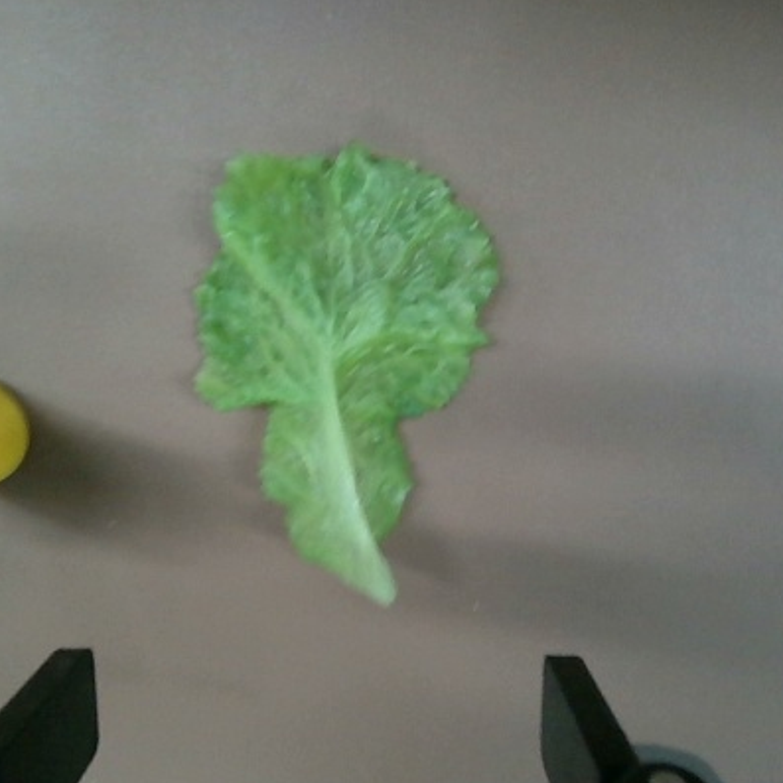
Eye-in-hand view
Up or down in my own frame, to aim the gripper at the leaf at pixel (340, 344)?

up

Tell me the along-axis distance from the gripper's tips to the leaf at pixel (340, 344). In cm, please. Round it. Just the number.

14

